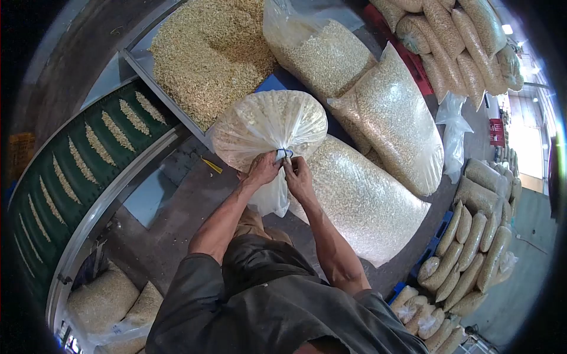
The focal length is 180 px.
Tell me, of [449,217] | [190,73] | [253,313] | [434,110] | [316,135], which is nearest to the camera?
[253,313]

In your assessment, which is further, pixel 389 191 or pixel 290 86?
pixel 290 86

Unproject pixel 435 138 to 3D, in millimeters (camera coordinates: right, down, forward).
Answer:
(949, -248, 840)

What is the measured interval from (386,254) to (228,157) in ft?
3.456

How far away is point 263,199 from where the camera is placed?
610 millimetres

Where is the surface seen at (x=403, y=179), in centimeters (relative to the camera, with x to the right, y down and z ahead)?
(73.2, 1.0, 95.8)

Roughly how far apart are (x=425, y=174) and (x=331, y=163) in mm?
687

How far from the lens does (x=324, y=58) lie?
822mm

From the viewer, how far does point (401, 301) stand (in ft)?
5.405

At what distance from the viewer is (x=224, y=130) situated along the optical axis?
62.0 centimetres

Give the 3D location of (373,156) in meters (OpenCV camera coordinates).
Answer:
(0.558, -0.135, 1.045)

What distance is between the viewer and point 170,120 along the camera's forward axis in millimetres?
1166

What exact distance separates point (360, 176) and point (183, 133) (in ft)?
6.451

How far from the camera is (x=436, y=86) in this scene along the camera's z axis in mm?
1223

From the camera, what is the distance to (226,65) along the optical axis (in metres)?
1.108

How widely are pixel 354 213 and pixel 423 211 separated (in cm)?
57.1

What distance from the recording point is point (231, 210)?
0.415 m

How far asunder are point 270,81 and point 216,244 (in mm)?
966

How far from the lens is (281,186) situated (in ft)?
1.915

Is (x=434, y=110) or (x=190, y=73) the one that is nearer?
(x=190, y=73)

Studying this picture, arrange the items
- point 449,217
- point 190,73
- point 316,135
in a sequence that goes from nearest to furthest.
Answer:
point 316,135
point 190,73
point 449,217

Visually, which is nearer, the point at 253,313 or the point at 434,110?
the point at 253,313

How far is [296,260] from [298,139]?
1.261 ft
